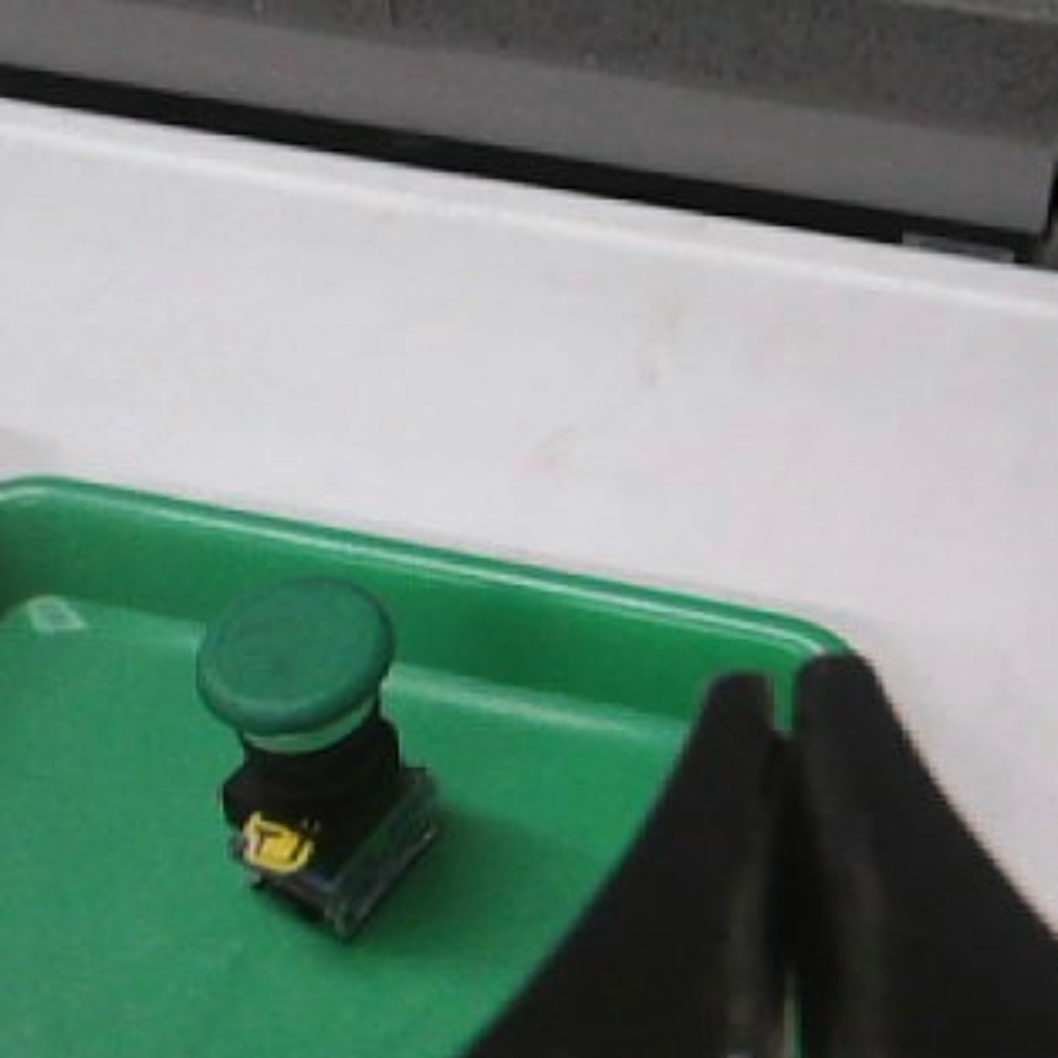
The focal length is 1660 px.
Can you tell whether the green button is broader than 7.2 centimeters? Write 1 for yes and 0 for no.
0
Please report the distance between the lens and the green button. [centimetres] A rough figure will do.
33 centimeters.
